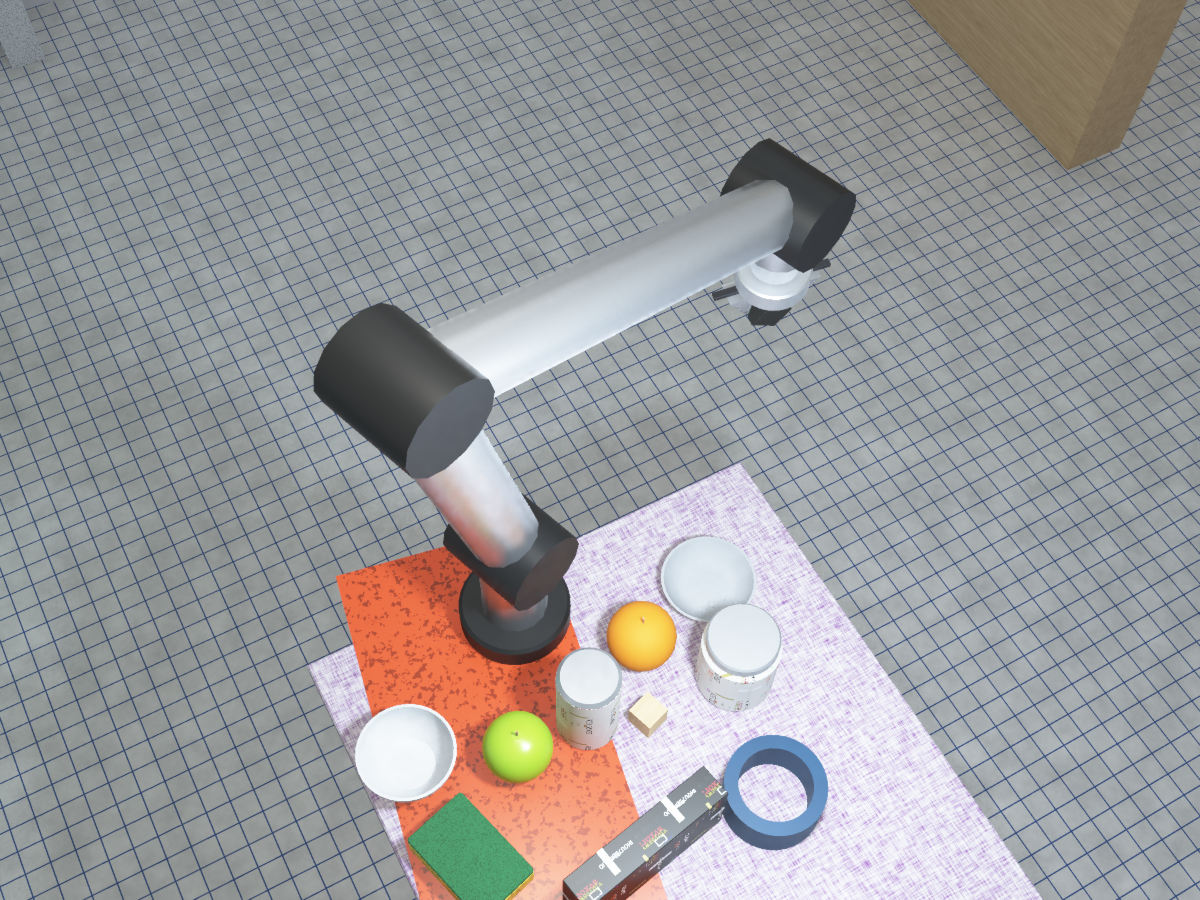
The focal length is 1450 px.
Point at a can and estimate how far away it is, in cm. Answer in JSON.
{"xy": [588, 698], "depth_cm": 142.2}
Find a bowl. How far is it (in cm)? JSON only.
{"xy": [406, 753], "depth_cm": 151.1}
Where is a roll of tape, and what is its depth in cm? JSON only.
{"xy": [789, 760], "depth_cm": 149.3}
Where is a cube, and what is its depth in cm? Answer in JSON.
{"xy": [647, 714], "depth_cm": 151.3}
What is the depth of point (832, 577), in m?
2.584
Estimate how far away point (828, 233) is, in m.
1.421
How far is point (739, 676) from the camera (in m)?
1.474
